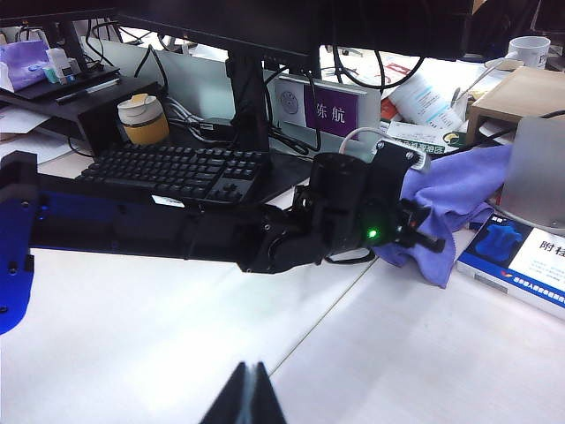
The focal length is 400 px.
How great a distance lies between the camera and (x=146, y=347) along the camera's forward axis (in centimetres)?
47.3

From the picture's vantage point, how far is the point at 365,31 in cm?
66.5

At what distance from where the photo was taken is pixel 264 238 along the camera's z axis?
1.280 feet

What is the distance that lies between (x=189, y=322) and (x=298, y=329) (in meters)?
0.14

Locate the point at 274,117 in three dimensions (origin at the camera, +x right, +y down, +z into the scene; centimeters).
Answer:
(-2.4, -18.0, 77.0)

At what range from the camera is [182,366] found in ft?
1.47

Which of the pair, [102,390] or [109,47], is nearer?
[102,390]

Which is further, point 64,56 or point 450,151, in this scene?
point 64,56

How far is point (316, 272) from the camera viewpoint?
543mm

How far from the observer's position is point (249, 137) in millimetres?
740

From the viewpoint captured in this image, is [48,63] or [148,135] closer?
[148,135]

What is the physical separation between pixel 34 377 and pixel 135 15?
634 millimetres

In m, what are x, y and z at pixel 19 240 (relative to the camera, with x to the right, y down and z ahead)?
(-0.182, 0.020, 0.275)

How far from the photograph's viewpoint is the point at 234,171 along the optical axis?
0.69 metres

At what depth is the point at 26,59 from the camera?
0.89 m

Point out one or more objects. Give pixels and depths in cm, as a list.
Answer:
- rag (459, 190): 57.1 cm
- bare table (133, 336): 48.9 cm

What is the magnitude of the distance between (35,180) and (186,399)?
0.872 ft

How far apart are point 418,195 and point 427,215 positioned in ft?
0.27
